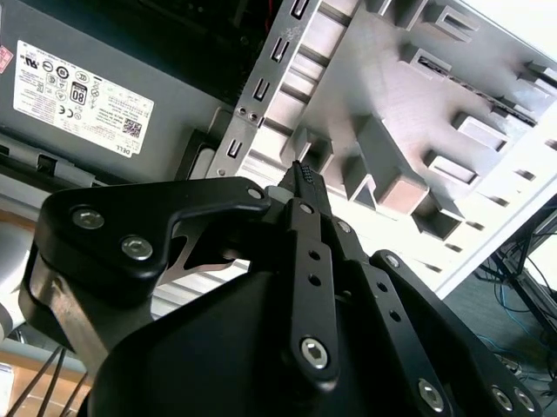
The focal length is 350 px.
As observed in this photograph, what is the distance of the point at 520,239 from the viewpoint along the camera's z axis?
1.208 meters

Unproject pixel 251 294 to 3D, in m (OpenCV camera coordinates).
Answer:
(-0.006, 0.021, 0.083)

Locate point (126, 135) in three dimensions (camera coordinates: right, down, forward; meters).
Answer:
(-0.093, -0.044, 0.212)

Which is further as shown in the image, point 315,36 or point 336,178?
point 336,178

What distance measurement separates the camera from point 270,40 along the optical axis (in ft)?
0.555

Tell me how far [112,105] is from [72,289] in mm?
161

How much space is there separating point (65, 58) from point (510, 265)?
1364 millimetres

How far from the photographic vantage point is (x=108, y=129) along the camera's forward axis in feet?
0.692

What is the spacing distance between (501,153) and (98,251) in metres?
0.406

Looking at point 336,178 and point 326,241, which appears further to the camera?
point 336,178

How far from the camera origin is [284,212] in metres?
0.125

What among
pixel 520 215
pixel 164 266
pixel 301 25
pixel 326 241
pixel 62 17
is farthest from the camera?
pixel 520 215

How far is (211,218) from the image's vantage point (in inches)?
4.02

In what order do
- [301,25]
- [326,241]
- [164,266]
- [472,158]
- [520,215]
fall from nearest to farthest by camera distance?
[164,266]
[326,241]
[301,25]
[472,158]
[520,215]

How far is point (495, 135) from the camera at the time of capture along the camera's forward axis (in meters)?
0.344

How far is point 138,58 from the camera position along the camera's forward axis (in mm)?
191

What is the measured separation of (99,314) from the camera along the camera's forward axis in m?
0.070

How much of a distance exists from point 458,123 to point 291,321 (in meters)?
0.344

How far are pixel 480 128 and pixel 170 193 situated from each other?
0.347m

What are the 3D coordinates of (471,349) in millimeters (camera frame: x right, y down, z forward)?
(50, 37, 88)

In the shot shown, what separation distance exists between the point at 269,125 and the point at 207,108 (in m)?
0.172

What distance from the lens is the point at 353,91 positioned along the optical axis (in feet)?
1.116

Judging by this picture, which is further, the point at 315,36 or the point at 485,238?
the point at 485,238
